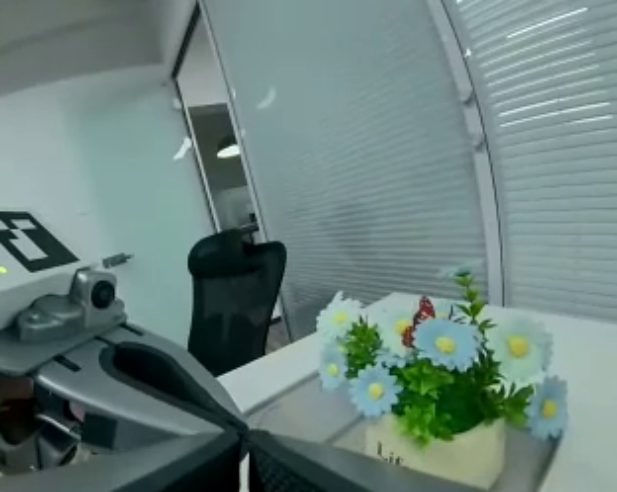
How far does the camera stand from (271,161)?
131.8 centimetres

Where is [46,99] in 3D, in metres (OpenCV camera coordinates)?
(-1.870, -1.183, 1.641)

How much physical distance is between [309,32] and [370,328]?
3.383 feet

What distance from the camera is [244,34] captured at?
1.191 metres

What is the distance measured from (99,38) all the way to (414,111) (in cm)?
261.5

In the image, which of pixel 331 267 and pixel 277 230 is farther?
pixel 277 230

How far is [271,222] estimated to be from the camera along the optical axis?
146.0 centimetres

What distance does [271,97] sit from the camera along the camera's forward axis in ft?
3.890

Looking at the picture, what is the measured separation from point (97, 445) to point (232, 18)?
1.635 meters

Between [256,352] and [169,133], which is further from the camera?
[169,133]

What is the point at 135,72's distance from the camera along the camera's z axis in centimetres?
202.1

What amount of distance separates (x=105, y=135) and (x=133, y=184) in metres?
0.444

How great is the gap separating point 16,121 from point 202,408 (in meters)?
2.654

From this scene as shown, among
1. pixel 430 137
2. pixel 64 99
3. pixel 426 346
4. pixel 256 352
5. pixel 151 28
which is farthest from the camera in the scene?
pixel 151 28

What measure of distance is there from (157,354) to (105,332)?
0.121 ft

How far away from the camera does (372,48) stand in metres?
0.763

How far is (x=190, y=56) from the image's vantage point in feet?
6.246

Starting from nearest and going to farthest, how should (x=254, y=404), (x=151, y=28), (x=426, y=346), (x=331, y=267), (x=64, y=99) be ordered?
(x=426, y=346), (x=254, y=404), (x=331, y=267), (x=64, y=99), (x=151, y=28)

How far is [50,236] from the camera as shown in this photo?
150 millimetres

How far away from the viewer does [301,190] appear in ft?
3.950

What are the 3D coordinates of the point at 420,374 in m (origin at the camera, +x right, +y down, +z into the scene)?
(0.073, 0.079, 0.178)

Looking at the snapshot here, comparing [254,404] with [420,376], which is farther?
[254,404]

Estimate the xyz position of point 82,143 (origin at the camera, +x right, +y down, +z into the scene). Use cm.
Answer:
(-160.7, -81.5, 178.9)
